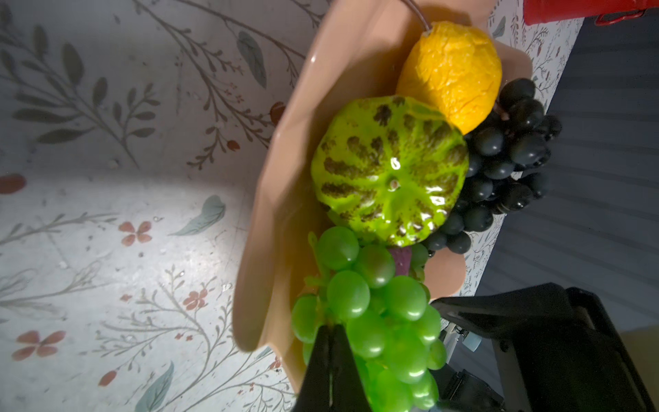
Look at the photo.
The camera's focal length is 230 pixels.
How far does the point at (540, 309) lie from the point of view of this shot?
~141 mm

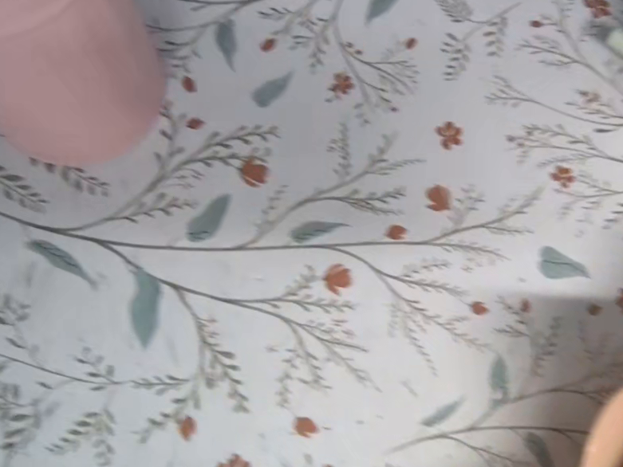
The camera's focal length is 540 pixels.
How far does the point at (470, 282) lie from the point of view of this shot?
~293 mm

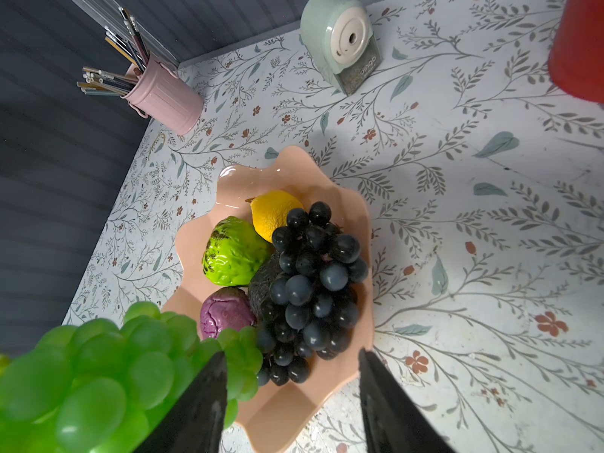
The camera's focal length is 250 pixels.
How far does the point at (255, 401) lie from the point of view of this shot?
~223 mm

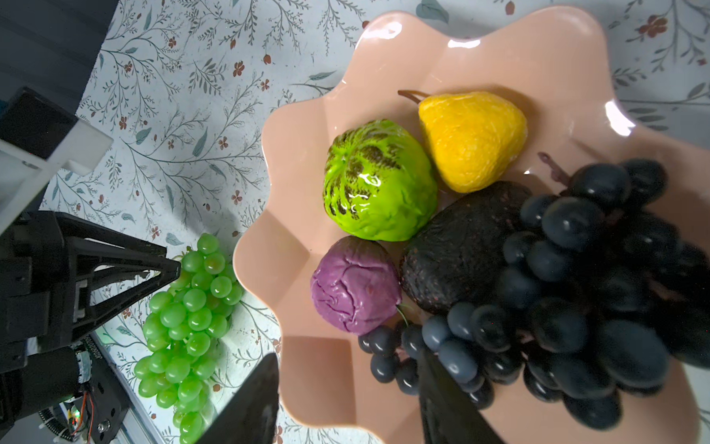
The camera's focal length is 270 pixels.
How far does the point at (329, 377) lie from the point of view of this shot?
~180 mm

